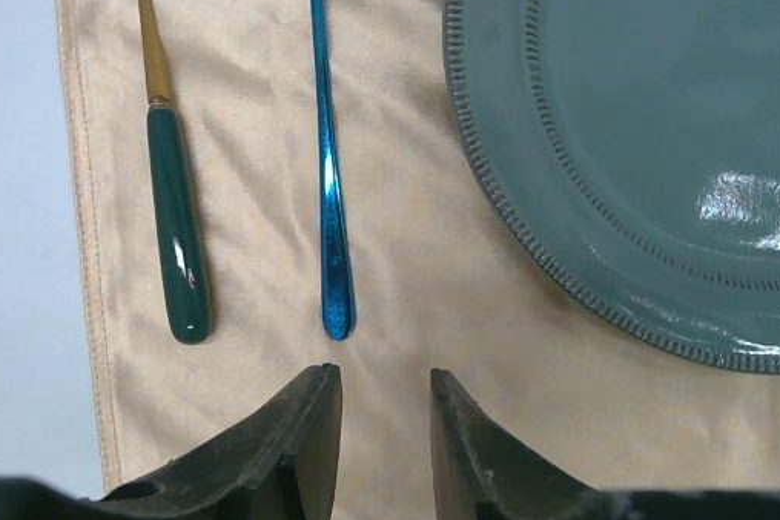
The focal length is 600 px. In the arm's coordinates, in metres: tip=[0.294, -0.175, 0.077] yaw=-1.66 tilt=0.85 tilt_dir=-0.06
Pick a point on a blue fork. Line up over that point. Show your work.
Blue fork: at (337, 263)
Going straight down, the gripper lands at: (397, 350)
Offset right in the image ≈ -0.021 m
Offset up in the image ≈ 0.030 m
Image right, in the arm's axes = (cos(yaw), sin(yaw)) = (cos(-1.66), sin(-1.66)) = (-0.089, -0.996)
Image up, in the arm's axes = (-sin(yaw), cos(yaw)) = (0.996, -0.089)
Move = offset right · image right + offset up · image up = -0.021 · (-0.089, -0.996) + 0.030 · (0.996, -0.089) = (0.032, 0.018) m
Goal = tip + move = (0.294, -0.175) + (0.032, 0.018) = (0.326, -0.157) m
Length of the move = √(0.032² + 0.018²) = 0.037 m
Lined up before moving (within 0.02 m)? 0.037 ≥ 0.02, so no
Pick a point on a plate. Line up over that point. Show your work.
Plate: at (670, 102)
Going straight down, the gripper lands at: (397, 350)
Offset right in the image ≈ 0.089 m
Offset up in the image ≈ 0.083 m
Image right, in the arm's axes = (cos(yaw), sin(yaw)) = (cos(-1.66), sin(-1.66)) = (-0.089, -0.996)
Image up, in the arm's axes = (-sin(yaw), cos(yaw)) = (0.996, -0.089)
Move = offset right · image right + offset up · image up = 0.089 · (-0.089, -0.996) + 0.083 · (0.996, -0.089) = (0.075, -0.096) m
Goal = tip + move = (0.294, -0.175) + (0.075, -0.096) = (0.369, -0.271) m
Length of the move = √(0.075² + (-0.096)²) = 0.122 m
Lined up before moving (within 0.02 m)? 0.122 ≥ 0.02, so no
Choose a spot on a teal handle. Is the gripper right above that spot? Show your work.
Teal handle: at (178, 240)
Going straight down, the gripper lands at: (397, 350)
Offset right in the image ≈ -0.075 m
Offset up in the image ≈ 0.037 m
Image right, in the arm's axes = (cos(yaw), sin(yaw)) = (cos(-1.66), sin(-1.66)) = (-0.089, -0.996)
Image up, in the arm's axes = (-sin(yaw), cos(yaw)) = (0.996, -0.089)
Move = offset right · image right + offset up · image up = -0.075 · (-0.089, -0.996) + 0.037 · (0.996, -0.089) = (0.044, 0.071) m
Goal = tip + move = (0.294, -0.175) + (0.044, 0.071) = (0.338, -0.104) m
Length of the move = √(0.044² + 0.071²) = 0.084 m
Lined up (within 0.02 m)? 0.084 ≥ 0.02, so no
